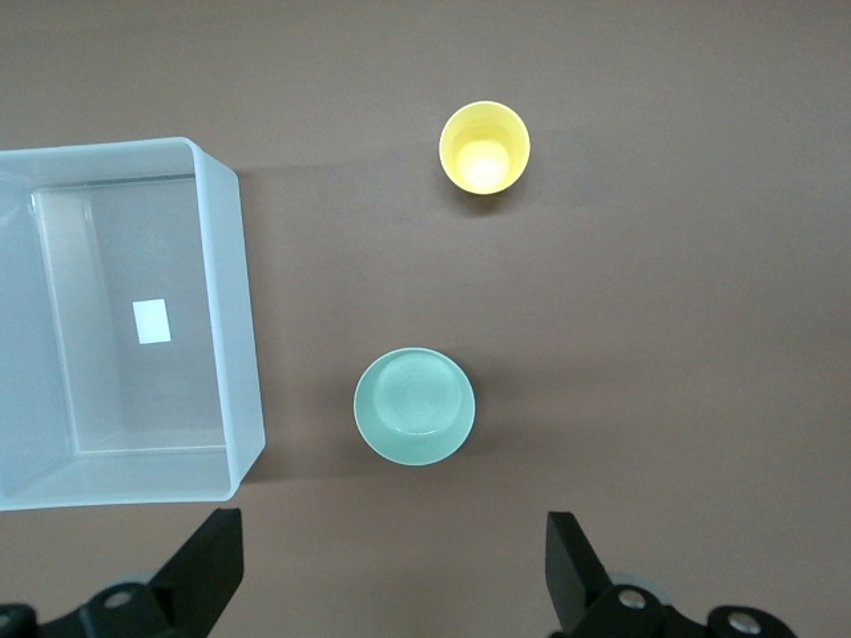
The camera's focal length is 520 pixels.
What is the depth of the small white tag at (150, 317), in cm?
55.8
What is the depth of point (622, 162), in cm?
51.0
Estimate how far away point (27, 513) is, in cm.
59.0
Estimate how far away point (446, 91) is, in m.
0.51
